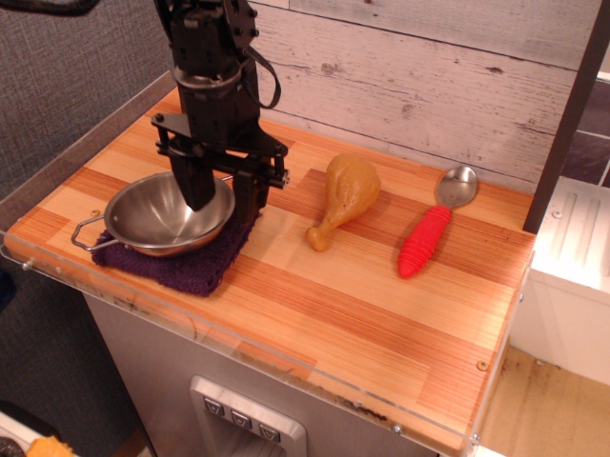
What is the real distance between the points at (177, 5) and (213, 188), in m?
0.140
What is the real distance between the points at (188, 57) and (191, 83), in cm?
1.5
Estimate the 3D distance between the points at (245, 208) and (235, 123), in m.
0.058
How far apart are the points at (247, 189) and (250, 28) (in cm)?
10.2
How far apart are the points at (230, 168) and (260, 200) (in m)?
0.038
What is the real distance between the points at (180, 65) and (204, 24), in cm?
3.3
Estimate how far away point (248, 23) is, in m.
0.350
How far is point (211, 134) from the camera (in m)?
0.373
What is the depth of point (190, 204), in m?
0.425
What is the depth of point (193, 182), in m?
0.414
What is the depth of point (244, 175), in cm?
37.7
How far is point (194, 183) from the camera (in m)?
0.416
